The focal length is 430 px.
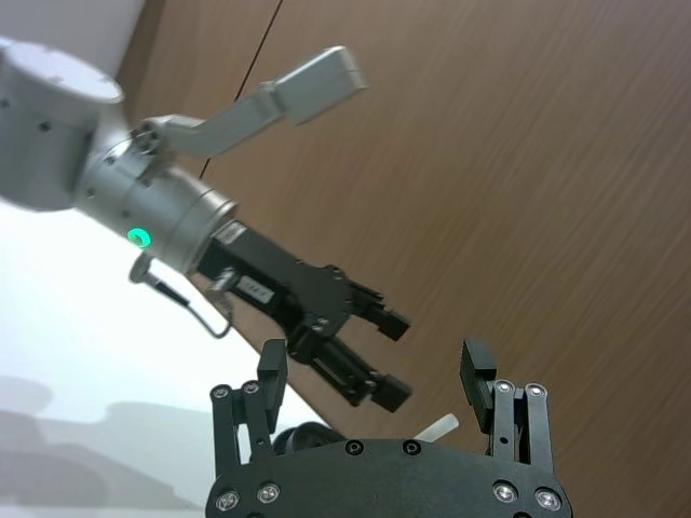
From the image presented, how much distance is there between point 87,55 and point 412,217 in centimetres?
71.4

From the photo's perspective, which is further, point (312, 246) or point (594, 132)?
point (312, 246)

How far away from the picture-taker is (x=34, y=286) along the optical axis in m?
0.501

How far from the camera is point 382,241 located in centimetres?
52.6

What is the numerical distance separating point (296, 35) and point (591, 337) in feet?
1.776

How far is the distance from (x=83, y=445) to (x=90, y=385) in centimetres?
7.3

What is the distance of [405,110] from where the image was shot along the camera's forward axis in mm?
513

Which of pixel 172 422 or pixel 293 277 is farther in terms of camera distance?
pixel 172 422

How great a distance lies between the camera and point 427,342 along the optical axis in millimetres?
492

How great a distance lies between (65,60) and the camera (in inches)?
10.01

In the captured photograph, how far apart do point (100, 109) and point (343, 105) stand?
36.6cm

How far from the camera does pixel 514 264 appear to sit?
0.444 metres

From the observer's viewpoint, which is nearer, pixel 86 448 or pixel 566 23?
pixel 86 448

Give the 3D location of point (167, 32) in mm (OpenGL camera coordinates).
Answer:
(-325, 409, -759)

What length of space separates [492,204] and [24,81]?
1.326 ft

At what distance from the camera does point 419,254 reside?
0.500 meters

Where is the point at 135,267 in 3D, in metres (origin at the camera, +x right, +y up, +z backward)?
(-0.143, -0.005, -0.284)

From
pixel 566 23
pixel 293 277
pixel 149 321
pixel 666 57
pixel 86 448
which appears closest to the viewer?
pixel 293 277

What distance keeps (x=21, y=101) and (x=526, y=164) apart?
420 mm

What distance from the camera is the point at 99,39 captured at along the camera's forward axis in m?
0.786

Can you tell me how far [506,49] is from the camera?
1.481 feet

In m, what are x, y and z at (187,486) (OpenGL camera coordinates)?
(-0.141, -0.200, -0.370)

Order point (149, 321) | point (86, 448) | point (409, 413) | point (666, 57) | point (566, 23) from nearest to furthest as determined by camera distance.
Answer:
point (86, 448) < point (666, 57) < point (566, 23) < point (409, 413) < point (149, 321)
